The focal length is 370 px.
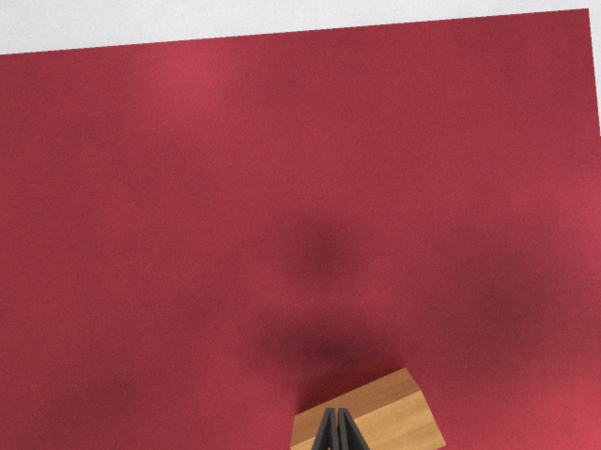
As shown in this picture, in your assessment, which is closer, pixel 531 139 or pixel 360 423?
pixel 360 423

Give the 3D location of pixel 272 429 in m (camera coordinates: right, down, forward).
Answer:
(-0.013, 0.097, 0.174)

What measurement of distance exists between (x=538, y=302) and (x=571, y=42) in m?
0.125

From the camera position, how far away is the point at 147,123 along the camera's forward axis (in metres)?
0.185

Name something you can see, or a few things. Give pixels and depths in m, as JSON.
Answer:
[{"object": "block", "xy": [378, 416], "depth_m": 0.145}]

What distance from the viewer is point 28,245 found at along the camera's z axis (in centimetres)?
18.5

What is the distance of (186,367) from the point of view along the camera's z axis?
178 mm

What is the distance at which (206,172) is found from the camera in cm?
18.2

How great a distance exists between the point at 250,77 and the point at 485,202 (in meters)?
0.129

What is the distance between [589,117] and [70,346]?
0.273 meters

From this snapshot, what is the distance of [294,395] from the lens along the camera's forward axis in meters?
0.174

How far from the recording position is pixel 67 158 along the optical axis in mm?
187

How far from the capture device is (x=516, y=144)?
6.87 inches

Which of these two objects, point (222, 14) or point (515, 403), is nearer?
point (515, 403)

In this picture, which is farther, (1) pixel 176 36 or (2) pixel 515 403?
(1) pixel 176 36

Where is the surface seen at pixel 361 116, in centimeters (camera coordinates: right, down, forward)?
(3.0, -5.3, 17.9)

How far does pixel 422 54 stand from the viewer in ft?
0.588

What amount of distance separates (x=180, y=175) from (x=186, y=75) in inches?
2.01
